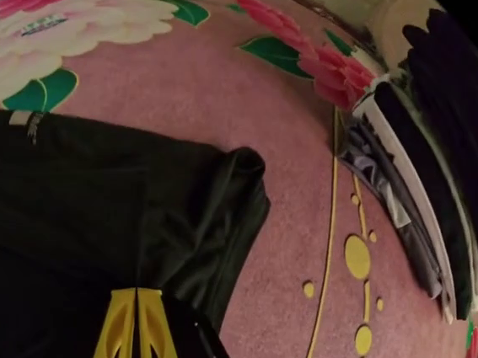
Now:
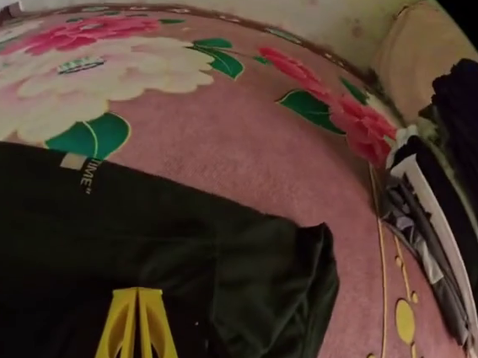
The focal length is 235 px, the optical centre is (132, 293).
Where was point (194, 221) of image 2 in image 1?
[121, 155]
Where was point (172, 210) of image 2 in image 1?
[103, 147]
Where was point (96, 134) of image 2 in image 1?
[47, 89]
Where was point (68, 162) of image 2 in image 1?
[16, 120]
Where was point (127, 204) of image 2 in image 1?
[66, 146]
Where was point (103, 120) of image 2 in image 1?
[55, 76]
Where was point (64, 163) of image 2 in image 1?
[12, 121]
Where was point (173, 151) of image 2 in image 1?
[114, 97]
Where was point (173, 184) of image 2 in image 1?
[107, 126]
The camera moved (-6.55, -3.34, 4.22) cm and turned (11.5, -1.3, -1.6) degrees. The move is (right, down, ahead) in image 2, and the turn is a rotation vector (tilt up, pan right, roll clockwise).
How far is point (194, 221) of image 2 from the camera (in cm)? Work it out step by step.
Match in image 1: (121, 155)
Lens distortion: too large to triangulate
Estimated depth ~ 23.0 cm
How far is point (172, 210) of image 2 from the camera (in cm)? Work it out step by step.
Match in image 1: (103, 147)
Lens distortion: too large to triangulate
Estimated depth ~ 23.5 cm
